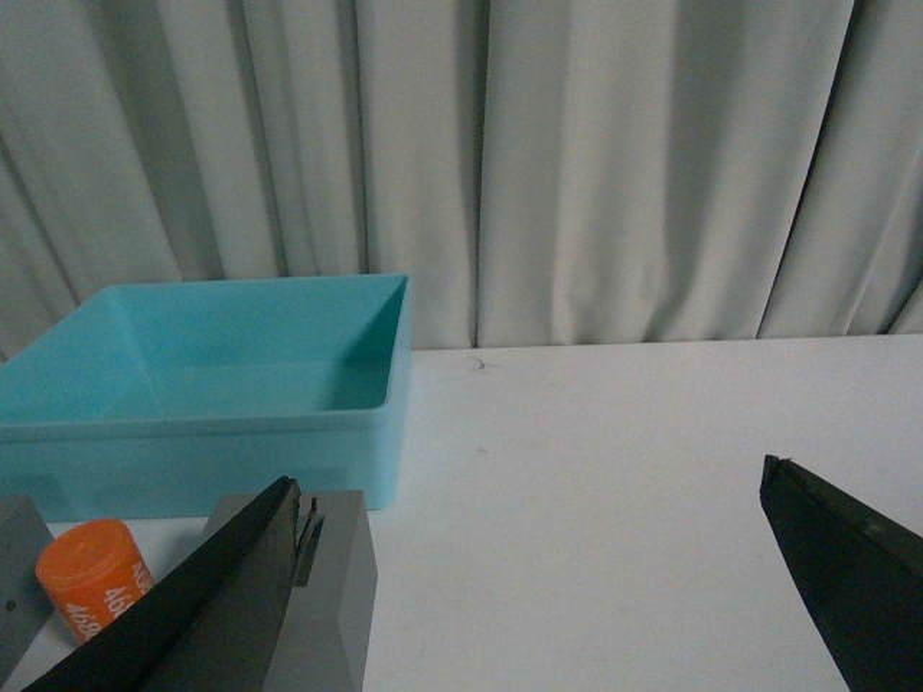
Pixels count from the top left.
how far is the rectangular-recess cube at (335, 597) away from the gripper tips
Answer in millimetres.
225 mm
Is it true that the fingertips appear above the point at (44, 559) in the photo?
yes
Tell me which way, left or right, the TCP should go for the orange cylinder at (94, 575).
left
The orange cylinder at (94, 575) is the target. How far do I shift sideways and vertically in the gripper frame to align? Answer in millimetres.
left: 207 mm, down: 188 mm
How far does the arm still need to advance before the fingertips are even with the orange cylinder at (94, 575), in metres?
0.13 m
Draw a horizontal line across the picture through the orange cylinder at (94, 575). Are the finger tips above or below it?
above
